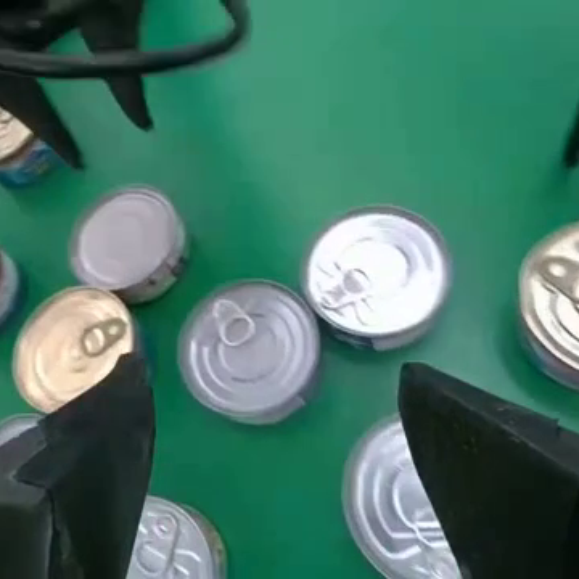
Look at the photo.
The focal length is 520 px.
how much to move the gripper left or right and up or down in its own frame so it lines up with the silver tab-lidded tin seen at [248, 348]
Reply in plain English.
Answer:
The gripper should go 1 millimeter to the left and 86 millimeters down.
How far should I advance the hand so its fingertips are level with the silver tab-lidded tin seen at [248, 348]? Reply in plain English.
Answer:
Estimated 188 millimeters.
